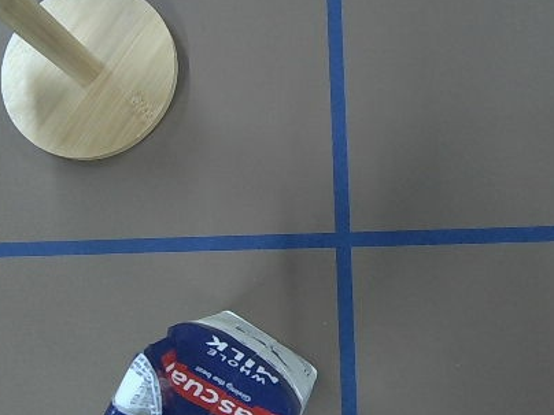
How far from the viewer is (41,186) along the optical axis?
0.450 metres

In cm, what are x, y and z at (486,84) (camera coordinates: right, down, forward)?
(14.0, -8.3, 42.8)

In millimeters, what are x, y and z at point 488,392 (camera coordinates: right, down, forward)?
(133, 116, 405)

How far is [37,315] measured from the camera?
1.441 feet

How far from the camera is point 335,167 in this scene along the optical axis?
0.431m

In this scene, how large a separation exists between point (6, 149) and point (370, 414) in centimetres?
31.2

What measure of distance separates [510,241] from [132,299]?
253 millimetres

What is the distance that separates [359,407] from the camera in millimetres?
411

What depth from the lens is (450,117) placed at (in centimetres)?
42.7

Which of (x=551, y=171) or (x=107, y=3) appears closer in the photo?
(x=551, y=171)

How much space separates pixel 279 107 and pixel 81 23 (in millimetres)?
153

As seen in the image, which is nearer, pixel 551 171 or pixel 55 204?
pixel 551 171

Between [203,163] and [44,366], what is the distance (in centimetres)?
17.6

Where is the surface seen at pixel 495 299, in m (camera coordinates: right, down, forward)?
(0.139, 0.059, 0.411)

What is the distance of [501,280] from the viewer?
412 mm

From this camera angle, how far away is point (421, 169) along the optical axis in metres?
0.425

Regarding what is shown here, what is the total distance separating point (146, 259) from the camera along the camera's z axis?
1.432ft

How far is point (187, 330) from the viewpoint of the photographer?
0.963 feet

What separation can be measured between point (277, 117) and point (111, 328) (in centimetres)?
18.3

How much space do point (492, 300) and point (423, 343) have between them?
0.171 ft

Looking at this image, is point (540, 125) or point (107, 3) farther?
point (107, 3)
